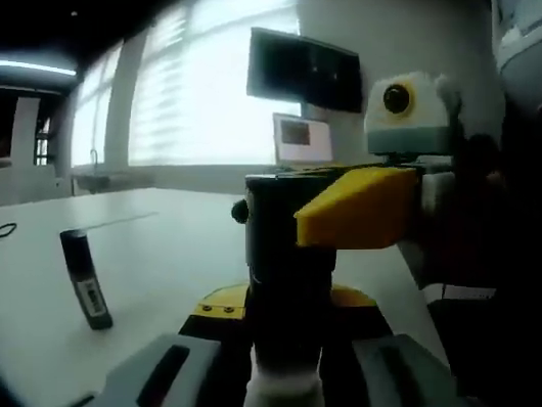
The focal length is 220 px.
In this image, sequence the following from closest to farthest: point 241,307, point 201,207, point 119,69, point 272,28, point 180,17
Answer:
point 241,307 → point 201,207 → point 272,28 → point 180,17 → point 119,69

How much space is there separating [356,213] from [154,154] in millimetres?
2027

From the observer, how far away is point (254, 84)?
2.761 ft

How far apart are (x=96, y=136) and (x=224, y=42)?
2.16m

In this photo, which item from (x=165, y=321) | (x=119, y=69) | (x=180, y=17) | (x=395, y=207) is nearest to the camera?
(x=395, y=207)

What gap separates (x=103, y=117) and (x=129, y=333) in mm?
3081

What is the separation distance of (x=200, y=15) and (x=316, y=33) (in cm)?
126.3

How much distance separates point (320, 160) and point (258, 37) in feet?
2.28

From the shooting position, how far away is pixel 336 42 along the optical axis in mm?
1066

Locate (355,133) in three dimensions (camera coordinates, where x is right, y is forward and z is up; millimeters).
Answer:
(470, 1105, 388)

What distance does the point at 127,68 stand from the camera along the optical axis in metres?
1.84

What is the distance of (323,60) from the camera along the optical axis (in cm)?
90.0

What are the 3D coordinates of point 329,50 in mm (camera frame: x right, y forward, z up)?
(301, 896, 791)

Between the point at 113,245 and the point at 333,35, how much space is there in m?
1.55

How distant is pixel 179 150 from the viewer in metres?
1.62

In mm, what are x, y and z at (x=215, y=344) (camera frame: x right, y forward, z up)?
(-20, 64, -51)

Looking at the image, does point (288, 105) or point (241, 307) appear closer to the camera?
point (241, 307)

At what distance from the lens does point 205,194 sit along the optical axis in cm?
94.9

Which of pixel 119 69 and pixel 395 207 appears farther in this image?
pixel 119 69

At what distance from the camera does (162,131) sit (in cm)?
167.2

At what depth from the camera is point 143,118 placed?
175.2 centimetres

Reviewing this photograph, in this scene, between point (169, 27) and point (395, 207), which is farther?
point (169, 27)

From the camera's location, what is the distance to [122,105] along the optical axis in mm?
1882
